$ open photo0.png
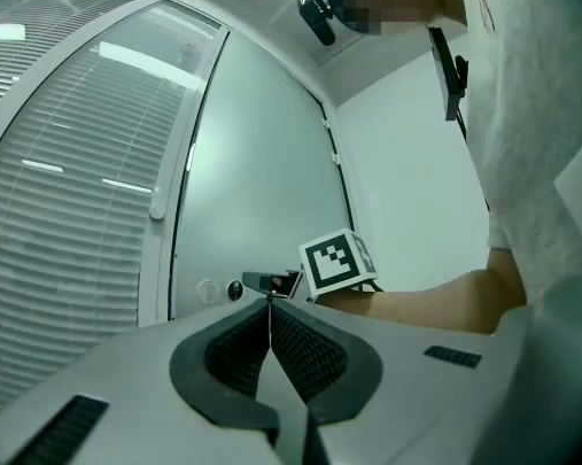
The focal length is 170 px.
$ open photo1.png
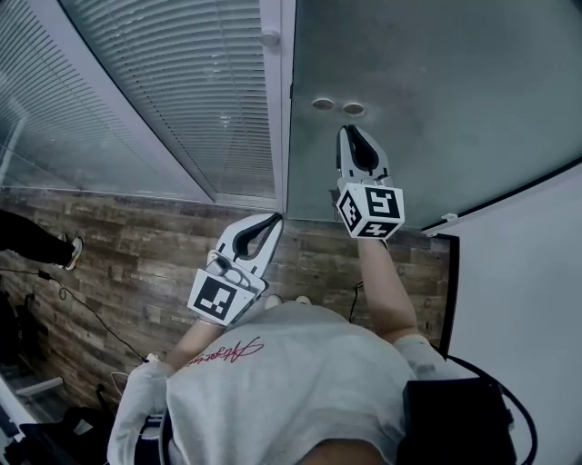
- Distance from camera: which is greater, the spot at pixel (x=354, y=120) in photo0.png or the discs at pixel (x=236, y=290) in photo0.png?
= spot at pixel (x=354, y=120) in photo0.png
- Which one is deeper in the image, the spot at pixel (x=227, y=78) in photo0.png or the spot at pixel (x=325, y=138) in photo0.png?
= spot at pixel (x=325, y=138) in photo0.png
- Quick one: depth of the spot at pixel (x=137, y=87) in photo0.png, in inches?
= 9.9
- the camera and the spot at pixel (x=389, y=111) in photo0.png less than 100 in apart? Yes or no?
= Yes.
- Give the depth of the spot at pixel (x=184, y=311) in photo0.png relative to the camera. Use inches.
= 12.0
